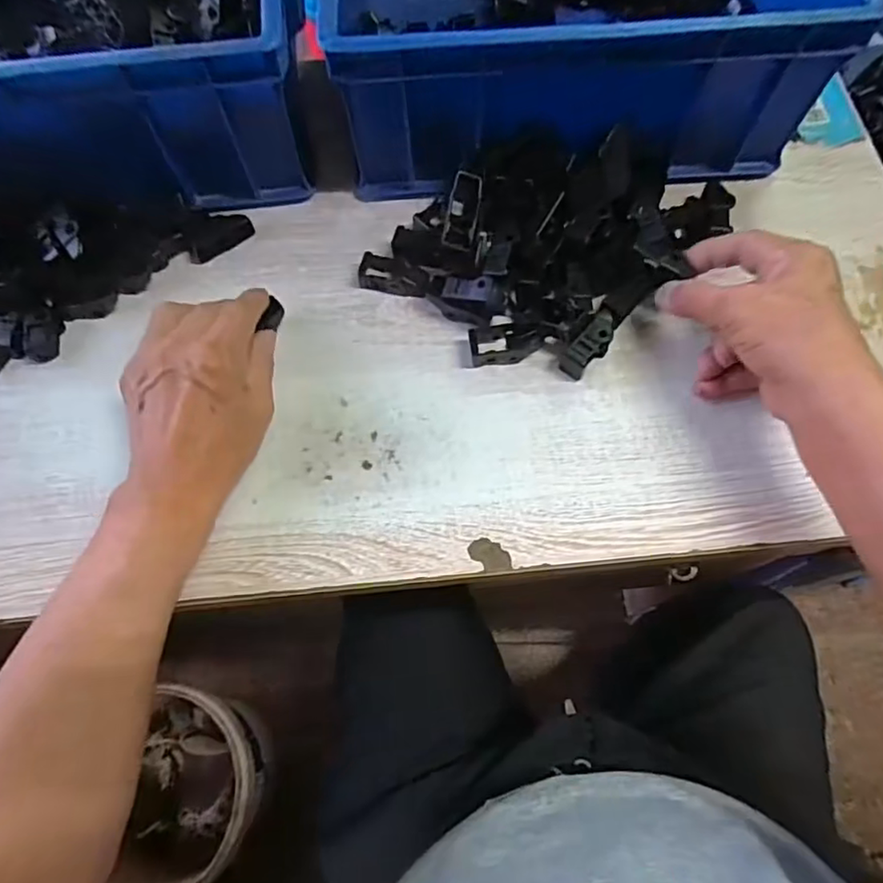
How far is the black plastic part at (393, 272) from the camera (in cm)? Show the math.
Opposite edges: (358, 268), (429, 285)
Real size ≈ 5.3 cm
Size in the image = sqrt((429 - 358)^2 + (285 - 268)^2) = 73 px
Focal length ≈ 610 px
Depth = focal length * real size / size in the image = 610 * 5.3 / 73 = 44.3 cm
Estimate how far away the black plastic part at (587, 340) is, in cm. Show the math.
Opposite edges: (612, 317), (566, 375)
Real size ≈ 5.0 cm
Size in the image = sqrt((612 - 566)^2 + (375 - 317)^2) = 74 px
Depth = focal length * real size / size in the image = 610 * 5.0 / 74 = 41.2 cm
